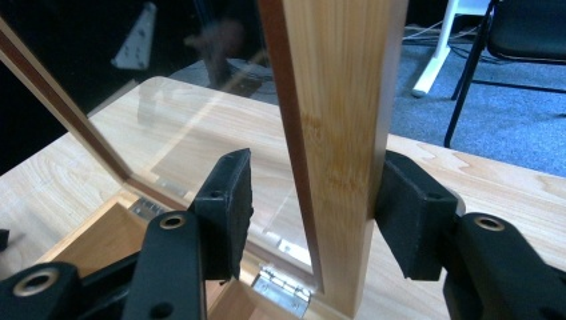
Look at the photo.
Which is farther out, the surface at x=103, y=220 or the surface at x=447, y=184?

the surface at x=447, y=184

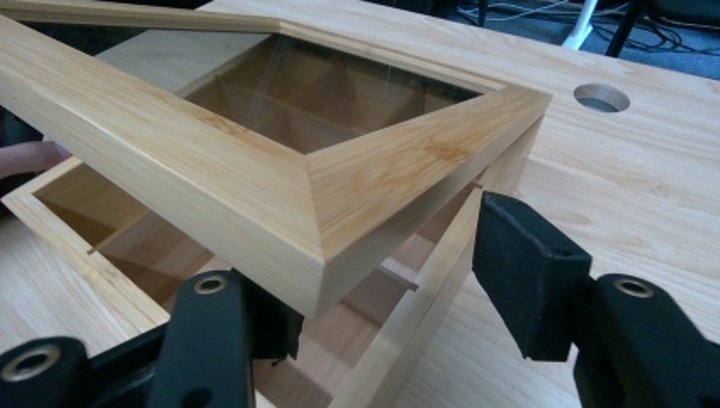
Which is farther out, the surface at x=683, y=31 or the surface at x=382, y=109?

the surface at x=683, y=31

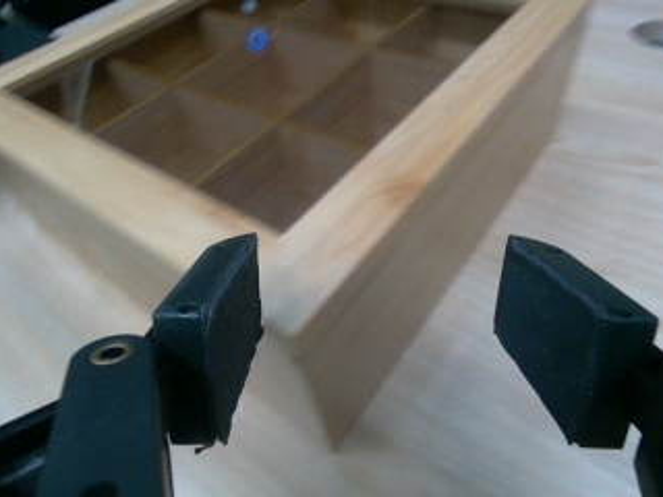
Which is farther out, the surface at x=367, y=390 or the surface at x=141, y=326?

the surface at x=141, y=326

